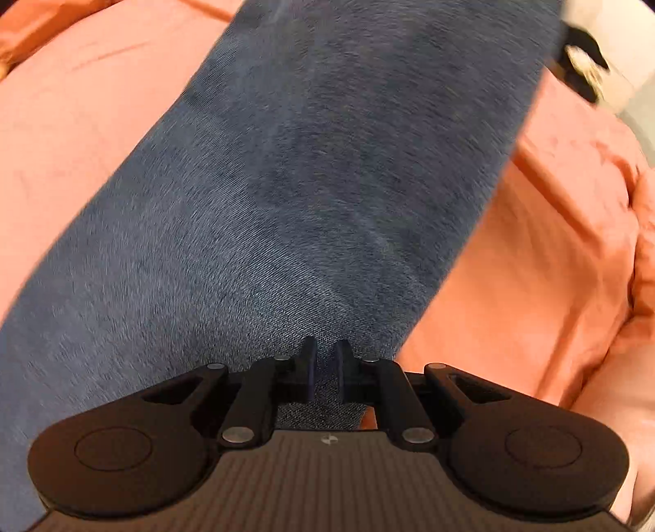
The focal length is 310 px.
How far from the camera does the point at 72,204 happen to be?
0.474 ft

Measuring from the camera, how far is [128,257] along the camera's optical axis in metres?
0.131

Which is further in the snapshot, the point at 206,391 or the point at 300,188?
the point at 300,188

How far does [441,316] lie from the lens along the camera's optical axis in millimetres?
151

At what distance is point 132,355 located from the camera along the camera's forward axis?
0.117m

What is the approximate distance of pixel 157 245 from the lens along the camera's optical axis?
13.5cm

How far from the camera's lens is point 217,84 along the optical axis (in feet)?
0.487

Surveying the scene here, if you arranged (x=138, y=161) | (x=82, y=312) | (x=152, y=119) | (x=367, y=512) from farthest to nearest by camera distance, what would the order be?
(x=152, y=119), (x=138, y=161), (x=82, y=312), (x=367, y=512)

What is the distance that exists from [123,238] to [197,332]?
0.220 feet

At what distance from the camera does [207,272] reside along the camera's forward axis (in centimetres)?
13.5

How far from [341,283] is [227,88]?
0.129m

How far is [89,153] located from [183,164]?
10.1 centimetres

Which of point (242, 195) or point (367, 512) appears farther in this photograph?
point (242, 195)

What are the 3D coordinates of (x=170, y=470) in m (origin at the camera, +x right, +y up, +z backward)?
(-0.031, -0.039, -0.044)

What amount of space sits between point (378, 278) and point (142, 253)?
11.6 centimetres

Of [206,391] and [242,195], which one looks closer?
[206,391]

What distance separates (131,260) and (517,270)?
8.69 inches

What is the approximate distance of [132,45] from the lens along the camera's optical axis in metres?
0.211

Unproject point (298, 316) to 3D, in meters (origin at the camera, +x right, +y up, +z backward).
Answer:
(-0.014, -0.020, -0.132)

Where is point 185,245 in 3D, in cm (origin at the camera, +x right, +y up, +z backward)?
(-7.1, 1.3, -13.6)

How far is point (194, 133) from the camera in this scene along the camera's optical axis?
151 millimetres

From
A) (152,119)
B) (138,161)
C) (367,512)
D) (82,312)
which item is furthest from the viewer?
(152,119)

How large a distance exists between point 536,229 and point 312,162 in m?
0.162
